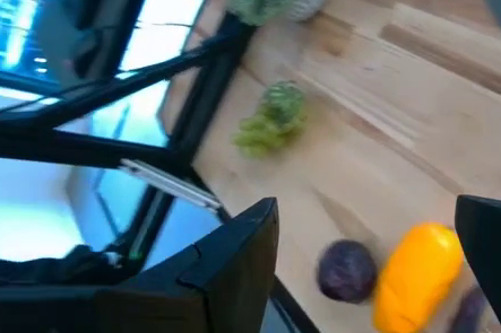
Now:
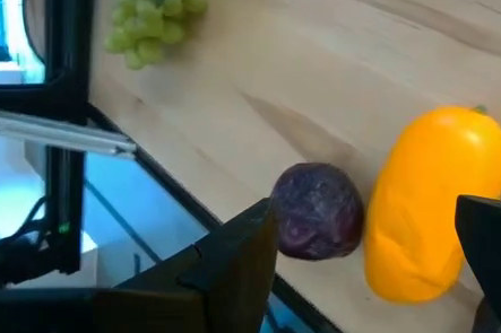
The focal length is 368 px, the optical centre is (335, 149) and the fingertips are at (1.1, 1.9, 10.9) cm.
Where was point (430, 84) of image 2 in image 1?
[428, 208]
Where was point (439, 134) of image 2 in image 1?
[427, 237]
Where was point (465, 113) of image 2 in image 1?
[443, 228]
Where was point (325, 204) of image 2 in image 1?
[354, 266]
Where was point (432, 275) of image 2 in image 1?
[413, 318]
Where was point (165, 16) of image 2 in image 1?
[280, 133]
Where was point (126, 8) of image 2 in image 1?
[257, 124]
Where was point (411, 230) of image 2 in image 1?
[403, 288]
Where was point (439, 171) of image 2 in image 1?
[424, 257]
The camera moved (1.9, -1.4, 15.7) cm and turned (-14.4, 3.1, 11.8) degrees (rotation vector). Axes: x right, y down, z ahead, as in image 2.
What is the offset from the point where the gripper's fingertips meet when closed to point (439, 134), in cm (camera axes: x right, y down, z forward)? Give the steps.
In image 1: (427, 237)
Lens distortion: small
With the camera's turn undone = (427, 237) rotated by (14.4, -3.1, -11.8) degrees = (411, 125)
Parallax in x = 411 - 439 = -28 px
Pixels from centre = 411 - 335 = 76 px
Depth = (focal length * move right - pixels from centre * move ahead) / parallax = (368 * 1.9 - 76 * 15.7) / (-28) = (699.2 - 1193.2) / (-28) = -494 / (-28) = 17.6 cm
Right of the camera = (x - centre x) * depth / focal length = (439 - 335) * 17.6 / 368 = 5.0 cm
Down from the camera = (y - centre y) * depth / focal length = (134 - 149) * 17.6 / 368 = -0.7 cm
From the fingertips = (right, down, depth) - fingertips = (5.0, -0.7, 17.6) - (1.1, 1.9, 10.9) = (3.9, -2.6, 6.7) cm
Between the fingers? no
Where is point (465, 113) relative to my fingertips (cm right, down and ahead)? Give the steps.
In image 1: (443, 228)
Lens distortion: small
With the camera's turn undone = (443, 228) rotated by (14.4, -3.1, -11.8) degrees = (424, 114)
Parallax in x = 424 - 465 = -41 px
Pixels from centre = 424 - 335 = 89 px
Depth = (focal length * move right - pixels from centre * move ahead) / parallax = (368 * 1.9 - 89 * 15.7) / (-41) = (699.2 - 1397.3) / (-41) = -698.1 / (-41) = 17.0 cm
Right of the camera = (x - centre x) * depth / focal length = (465 - 335) * 17.0 / 368 = 6.0 cm
Down from the camera = (y - centre y) * depth / focal length = (113 - 149) * 17.0 / 368 = -1.7 cm
From the fingertips = (right, down, depth) - fingertips = (6.0, -1.7, 17.0) - (1.1, 1.9, 10.9) = (4.9, -3.6, 6.1) cm
Between the fingers? no
